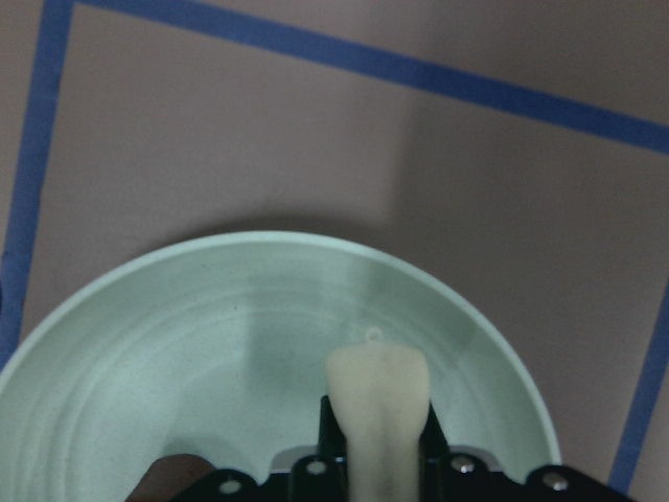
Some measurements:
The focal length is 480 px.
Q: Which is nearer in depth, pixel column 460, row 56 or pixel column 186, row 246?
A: pixel column 186, row 246
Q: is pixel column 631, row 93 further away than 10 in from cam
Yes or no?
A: no
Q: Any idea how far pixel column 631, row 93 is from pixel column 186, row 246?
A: 7 in
